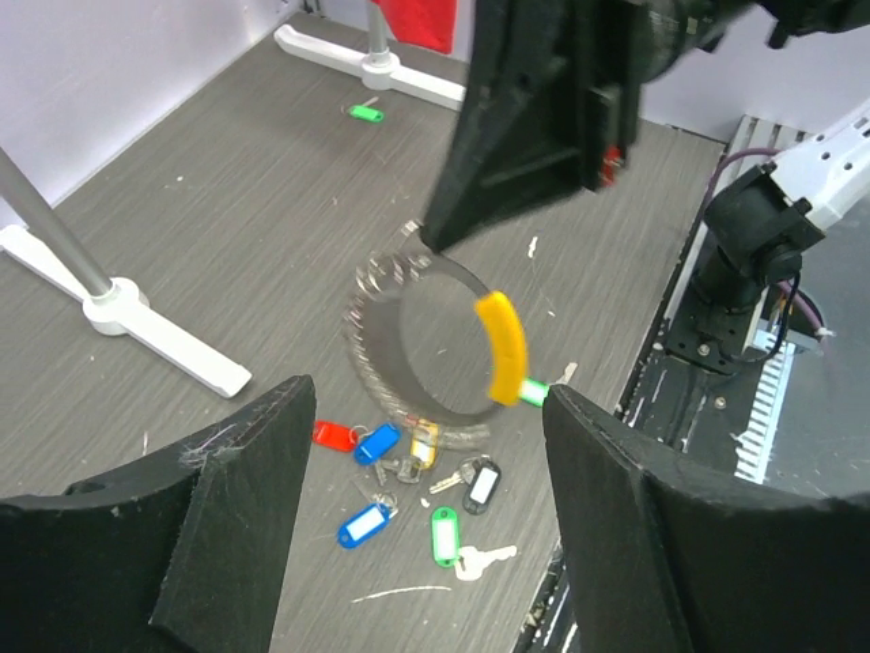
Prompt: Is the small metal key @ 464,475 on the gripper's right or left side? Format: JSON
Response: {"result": "right"}

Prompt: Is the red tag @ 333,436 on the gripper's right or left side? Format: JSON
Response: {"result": "left"}

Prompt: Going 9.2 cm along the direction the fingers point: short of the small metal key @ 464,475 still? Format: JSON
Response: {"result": true}

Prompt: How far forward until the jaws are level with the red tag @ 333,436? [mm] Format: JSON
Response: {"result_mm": 154}

